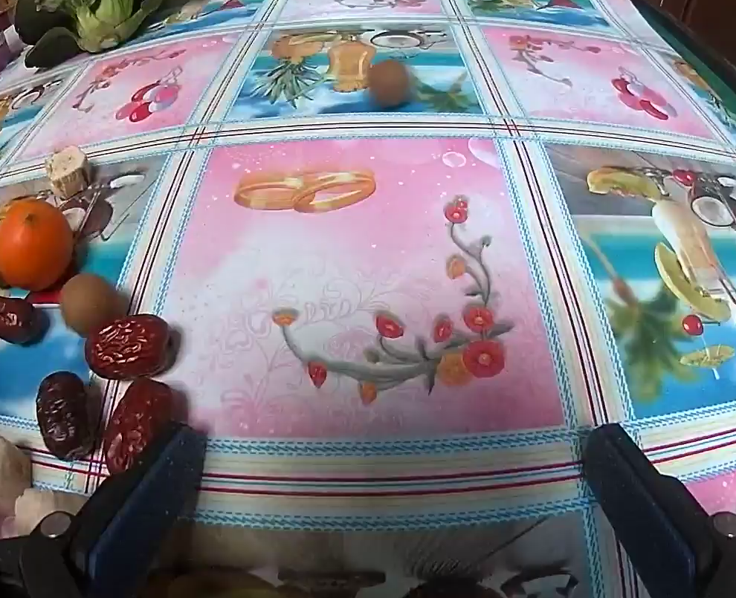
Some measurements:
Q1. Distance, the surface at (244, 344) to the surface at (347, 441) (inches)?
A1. 1.7

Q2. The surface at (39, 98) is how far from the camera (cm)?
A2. 25.6

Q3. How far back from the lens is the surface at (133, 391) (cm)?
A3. 11.1

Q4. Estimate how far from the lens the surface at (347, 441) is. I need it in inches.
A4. 4.5

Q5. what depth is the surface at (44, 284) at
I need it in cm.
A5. 13.8

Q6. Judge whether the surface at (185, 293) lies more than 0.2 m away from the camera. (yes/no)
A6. no

